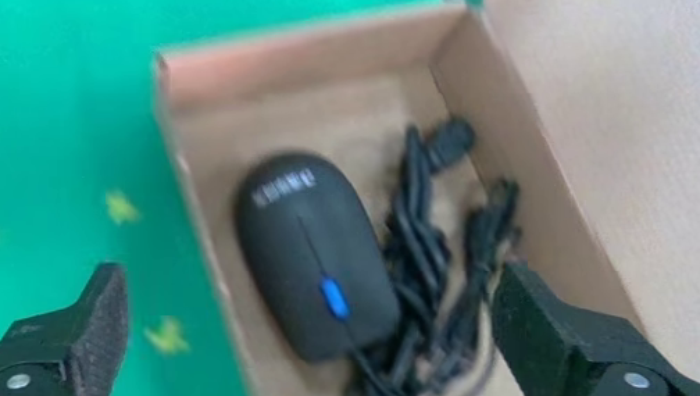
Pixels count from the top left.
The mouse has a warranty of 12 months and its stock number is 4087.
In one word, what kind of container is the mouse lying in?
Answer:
Box
Which lies at the greater depth: the spot at (272,384) or the spot at (63,338)?
Answer:
the spot at (272,384)
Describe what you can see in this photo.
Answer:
An open cardboard box holds a black computer mouse with a blue scroll wheel and some bundled black cables. The box rests on a green surface with a couple of yellowish marks. Dark gripper fingers show at the lower left and right edges.
Could you estimate how far the spot at (43,34) is from the camera?
Answer:
~12.6 inches
does the mouse near (314,256) sit further than 21 inches away from the lens
Write 1 for yes and 0 for no.
Answer:
0
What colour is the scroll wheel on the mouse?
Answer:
The scroll wheel is blue.
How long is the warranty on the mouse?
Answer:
The mouse has a warranty of 12 months.
What's the camera depth reading for the spot at (463,164)?
Answer:
~14.9 inches
